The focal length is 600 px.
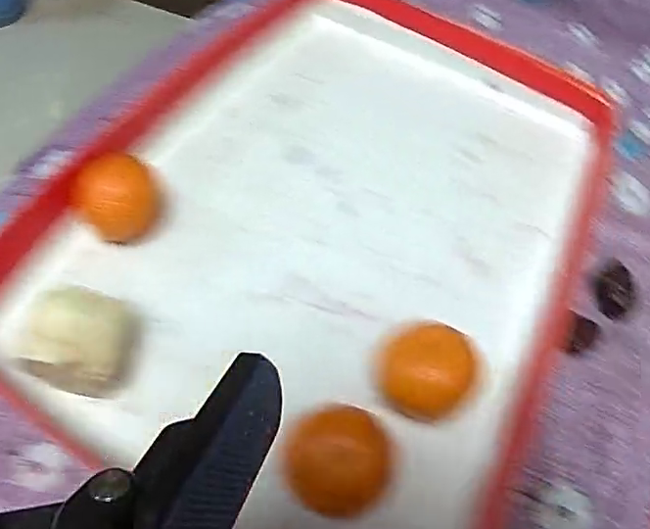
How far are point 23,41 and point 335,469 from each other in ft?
5.567

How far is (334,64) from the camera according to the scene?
1.080 feet

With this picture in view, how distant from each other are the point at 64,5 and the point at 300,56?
161.0 centimetres

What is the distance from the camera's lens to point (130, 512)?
77 millimetres

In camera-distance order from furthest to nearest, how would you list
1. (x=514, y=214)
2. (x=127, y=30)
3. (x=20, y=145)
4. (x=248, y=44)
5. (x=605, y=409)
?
(x=127, y=30)
(x=20, y=145)
(x=248, y=44)
(x=514, y=214)
(x=605, y=409)

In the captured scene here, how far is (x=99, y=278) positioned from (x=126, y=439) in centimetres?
6.8

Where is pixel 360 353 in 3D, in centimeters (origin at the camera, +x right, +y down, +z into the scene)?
(1.3, 3.3, 22.5)

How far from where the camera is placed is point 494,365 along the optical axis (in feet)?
0.743

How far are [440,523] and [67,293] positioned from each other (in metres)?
0.145

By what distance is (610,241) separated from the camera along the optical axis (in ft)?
0.897

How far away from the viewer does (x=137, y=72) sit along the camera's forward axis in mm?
313

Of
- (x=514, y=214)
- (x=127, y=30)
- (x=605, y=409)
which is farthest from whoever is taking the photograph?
(x=127, y=30)

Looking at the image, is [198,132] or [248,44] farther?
[248,44]

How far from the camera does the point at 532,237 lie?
10.50 inches

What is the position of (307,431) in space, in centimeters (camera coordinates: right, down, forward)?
(-0.7, 4.9, 17.5)

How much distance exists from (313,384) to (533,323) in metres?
0.093

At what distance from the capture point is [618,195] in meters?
0.295

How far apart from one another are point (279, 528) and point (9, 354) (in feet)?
0.386

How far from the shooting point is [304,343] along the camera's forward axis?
0.738 ft

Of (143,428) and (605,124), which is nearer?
(143,428)

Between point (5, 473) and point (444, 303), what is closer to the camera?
point (5, 473)

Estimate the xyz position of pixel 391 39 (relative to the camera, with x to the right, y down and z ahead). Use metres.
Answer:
(0.036, -0.133, 0.342)

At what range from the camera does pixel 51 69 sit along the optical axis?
4.640 feet
